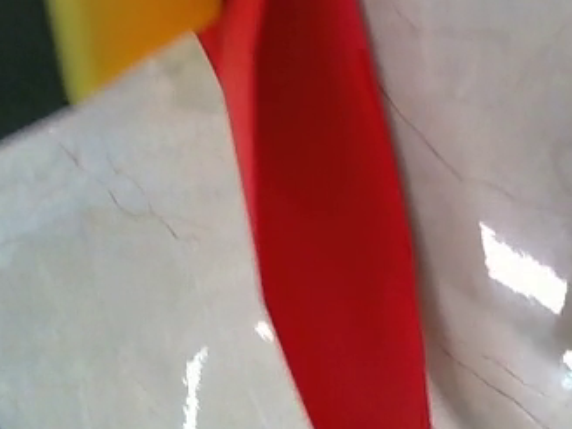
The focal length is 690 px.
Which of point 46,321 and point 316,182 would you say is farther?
point 46,321

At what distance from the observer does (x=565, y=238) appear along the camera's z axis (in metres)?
0.099

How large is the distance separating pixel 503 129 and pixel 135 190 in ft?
0.372

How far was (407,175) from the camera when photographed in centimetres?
12.0

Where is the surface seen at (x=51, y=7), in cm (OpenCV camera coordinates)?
(-3.6, -3.2, 11.1)

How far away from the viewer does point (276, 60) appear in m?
0.128

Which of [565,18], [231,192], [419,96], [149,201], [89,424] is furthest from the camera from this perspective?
[89,424]

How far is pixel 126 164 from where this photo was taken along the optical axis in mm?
191

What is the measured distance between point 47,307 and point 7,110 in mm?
146

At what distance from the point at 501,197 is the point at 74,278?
16.0cm

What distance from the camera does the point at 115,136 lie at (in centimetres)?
19.2

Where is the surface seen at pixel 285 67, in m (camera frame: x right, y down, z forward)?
(0.000, -0.027, 0.127)

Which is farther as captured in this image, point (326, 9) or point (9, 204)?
point (9, 204)

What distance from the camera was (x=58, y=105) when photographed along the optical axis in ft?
0.382

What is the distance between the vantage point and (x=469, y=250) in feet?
0.370

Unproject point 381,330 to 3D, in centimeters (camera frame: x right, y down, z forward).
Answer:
(1.7, 2.1, 12.2)

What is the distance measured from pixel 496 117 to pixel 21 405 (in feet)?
0.801

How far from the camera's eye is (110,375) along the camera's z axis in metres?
0.222

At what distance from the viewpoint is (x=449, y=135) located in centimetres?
11.2

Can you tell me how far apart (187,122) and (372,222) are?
6.4cm

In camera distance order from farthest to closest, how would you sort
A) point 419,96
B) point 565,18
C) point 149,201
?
1. point 149,201
2. point 419,96
3. point 565,18

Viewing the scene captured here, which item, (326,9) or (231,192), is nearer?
(326,9)
